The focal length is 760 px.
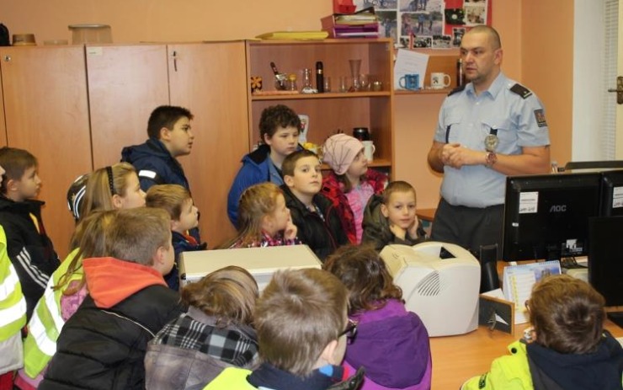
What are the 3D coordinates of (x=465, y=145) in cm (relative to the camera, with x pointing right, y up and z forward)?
(80, 26, 392)

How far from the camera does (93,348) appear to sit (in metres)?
2.08

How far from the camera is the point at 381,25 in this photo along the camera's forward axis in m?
5.40

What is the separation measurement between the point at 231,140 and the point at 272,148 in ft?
1.56

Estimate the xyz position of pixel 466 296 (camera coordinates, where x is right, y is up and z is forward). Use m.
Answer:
(0.54, -0.36, 2.63)

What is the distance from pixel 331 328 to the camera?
1612mm

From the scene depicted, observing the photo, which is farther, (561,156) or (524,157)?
(561,156)

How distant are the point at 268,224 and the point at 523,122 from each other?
1.40m

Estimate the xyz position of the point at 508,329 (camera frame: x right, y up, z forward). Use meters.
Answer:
(0.70, -0.48, 2.70)

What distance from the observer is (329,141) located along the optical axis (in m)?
4.44

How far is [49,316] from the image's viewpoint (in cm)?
258

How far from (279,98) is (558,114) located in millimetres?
1949

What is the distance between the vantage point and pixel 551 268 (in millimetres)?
2844

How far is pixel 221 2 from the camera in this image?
514 centimetres

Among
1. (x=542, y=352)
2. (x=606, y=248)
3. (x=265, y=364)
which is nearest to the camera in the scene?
(x=265, y=364)

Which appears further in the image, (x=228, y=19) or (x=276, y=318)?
(x=228, y=19)

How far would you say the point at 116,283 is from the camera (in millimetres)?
2205

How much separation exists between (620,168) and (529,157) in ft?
1.92

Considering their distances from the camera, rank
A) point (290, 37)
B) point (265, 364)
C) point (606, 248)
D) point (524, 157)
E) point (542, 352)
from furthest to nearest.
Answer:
point (290, 37) → point (524, 157) → point (606, 248) → point (542, 352) → point (265, 364)

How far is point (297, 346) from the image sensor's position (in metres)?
1.58

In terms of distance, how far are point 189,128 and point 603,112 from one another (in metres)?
2.74

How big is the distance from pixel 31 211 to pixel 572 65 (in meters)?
3.53

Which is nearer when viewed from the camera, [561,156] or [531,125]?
[531,125]
